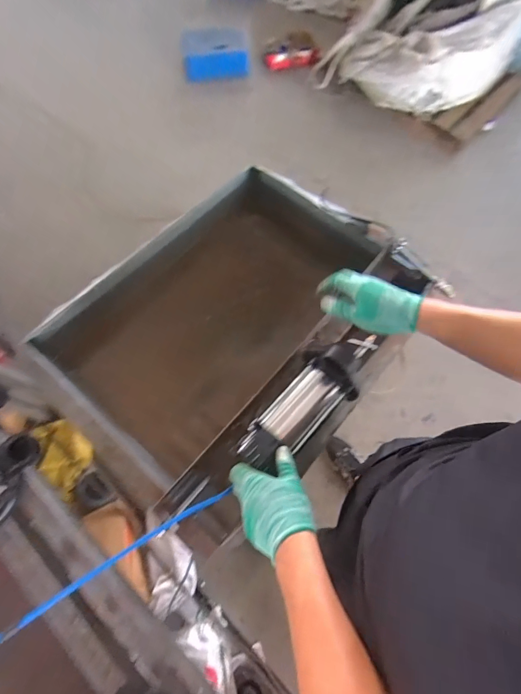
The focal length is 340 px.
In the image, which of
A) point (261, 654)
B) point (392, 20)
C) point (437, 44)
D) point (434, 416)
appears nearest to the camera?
point (261, 654)

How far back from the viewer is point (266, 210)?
92.8cm

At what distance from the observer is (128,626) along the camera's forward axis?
0.517 metres

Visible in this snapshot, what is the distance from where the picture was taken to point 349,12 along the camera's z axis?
6.293 ft

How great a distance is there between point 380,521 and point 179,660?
1.320 feet

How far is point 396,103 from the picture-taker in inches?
70.40

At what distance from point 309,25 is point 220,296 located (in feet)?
7.297

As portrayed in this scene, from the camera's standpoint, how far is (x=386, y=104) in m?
1.846

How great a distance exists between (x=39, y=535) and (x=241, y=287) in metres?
0.663

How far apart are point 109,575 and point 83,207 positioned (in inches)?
78.46

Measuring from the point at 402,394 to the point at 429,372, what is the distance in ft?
0.470

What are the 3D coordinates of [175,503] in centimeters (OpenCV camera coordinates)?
(-14.1, 26.0, 56.6)

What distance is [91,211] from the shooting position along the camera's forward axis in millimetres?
1978

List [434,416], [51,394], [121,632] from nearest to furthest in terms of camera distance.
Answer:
[121,632]
[51,394]
[434,416]

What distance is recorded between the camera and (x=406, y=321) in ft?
1.538

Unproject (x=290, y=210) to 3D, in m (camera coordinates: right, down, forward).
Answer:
(0.078, -0.360, 0.897)

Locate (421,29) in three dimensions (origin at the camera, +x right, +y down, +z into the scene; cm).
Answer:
(80.5, -158.9, 170.7)

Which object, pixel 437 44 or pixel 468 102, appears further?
pixel 468 102

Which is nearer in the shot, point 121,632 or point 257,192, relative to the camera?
point 121,632

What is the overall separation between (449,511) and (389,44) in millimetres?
2382

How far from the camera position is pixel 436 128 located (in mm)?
1867

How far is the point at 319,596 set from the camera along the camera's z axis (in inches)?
14.26

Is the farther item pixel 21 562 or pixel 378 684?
pixel 21 562
